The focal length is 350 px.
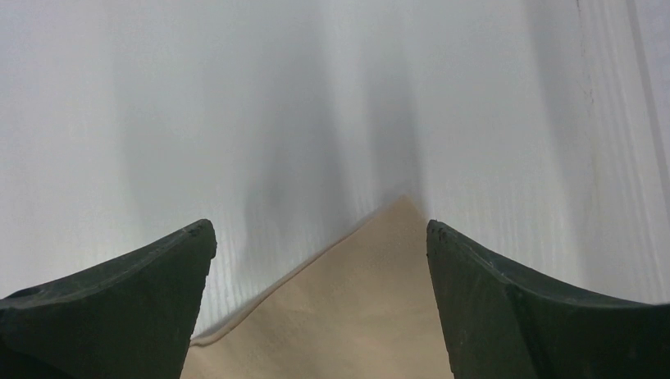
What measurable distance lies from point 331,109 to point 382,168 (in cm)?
3.9

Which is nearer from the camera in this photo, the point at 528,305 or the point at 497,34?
the point at 528,305

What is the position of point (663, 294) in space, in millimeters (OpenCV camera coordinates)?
(169, 54, 181)

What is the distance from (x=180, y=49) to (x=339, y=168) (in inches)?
3.98

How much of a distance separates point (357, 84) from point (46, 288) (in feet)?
0.479

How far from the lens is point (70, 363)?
2.74 inches

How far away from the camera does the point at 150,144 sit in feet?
0.585

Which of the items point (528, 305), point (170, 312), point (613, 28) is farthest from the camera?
point (613, 28)

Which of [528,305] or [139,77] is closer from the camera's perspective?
[528,305]

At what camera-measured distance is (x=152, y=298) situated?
0.327ft

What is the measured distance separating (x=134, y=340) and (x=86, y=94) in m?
0.145

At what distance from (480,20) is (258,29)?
11.2 cm

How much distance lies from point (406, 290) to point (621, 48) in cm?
16.3

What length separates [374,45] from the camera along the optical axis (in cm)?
17.6

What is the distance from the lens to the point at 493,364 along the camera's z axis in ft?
0.281

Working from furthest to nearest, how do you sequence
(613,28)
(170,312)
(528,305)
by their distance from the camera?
(613,28)
(170,312)
(528,305)

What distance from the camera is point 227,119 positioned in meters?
0.178

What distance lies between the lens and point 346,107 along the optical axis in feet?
0.583

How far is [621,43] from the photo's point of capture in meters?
0.176

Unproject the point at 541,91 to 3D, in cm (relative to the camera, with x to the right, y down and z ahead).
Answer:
(10.5, -5.0, 17.7)

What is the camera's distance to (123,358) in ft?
0.283

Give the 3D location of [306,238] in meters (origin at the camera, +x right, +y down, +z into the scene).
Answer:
(-0.015, 0.025, 0.180)
